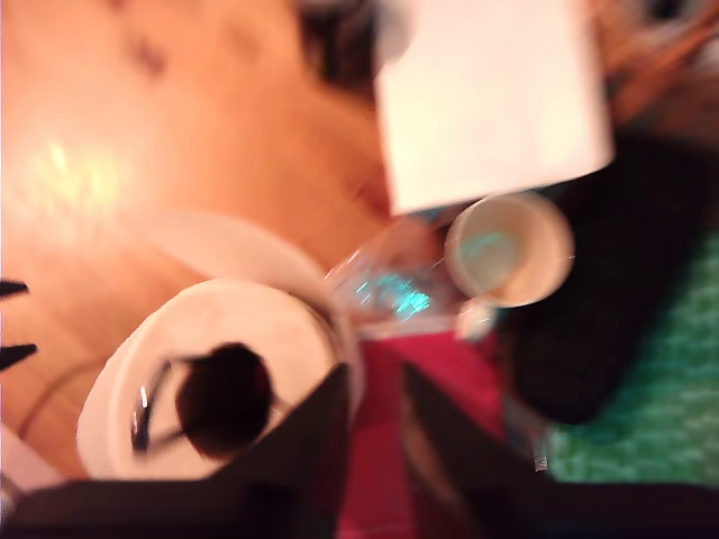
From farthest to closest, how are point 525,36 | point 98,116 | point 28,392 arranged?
point 98,116 → point 28,392 → point 525,36

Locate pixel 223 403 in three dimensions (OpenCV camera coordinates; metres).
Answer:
(-0.056, 0.052, 0.200)

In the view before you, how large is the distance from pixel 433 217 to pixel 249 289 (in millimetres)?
256

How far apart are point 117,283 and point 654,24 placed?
453 millimetres

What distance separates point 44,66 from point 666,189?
542mm

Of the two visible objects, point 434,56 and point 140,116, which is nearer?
point 434,56

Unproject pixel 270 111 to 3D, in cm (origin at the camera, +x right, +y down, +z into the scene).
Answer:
(-8.8, -14.6, 46.2)

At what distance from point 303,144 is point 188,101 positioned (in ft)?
0.37

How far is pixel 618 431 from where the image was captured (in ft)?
1.32

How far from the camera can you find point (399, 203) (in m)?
0.39

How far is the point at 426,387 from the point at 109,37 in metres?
0.50

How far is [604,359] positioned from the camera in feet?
1.21

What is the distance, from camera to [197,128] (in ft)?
1.50

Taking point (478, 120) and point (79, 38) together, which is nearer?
point (478, 120)

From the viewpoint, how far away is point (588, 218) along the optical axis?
401mm

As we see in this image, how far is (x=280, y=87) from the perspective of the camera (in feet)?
1.53

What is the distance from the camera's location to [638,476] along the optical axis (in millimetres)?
393

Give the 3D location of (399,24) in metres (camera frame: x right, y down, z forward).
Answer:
(0.026, -0.198, 0.407)

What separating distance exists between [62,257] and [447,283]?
330 millimetres

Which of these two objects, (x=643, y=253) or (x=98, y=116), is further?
(x=98, y=116)

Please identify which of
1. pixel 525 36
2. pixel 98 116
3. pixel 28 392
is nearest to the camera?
pixel 525 36

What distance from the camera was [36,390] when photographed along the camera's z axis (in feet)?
1.36

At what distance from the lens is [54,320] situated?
0.42 m
